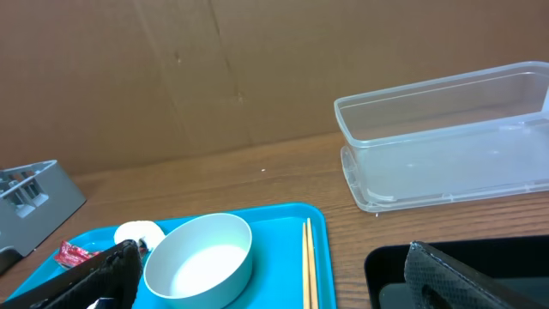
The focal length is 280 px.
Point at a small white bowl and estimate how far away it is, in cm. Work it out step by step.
Pixel: (199, 262)
Edge pixels: (147, 260), (251, 260)
Span in the image = 251 - 147 = 104 px
Physical span: about 11.7 cm
Depth = focal length * physical span / span in the image = 280 * 11.7 / 104 = 31.5 cm
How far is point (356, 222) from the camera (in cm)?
36.3
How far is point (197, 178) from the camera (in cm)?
58.2
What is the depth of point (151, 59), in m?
0.58
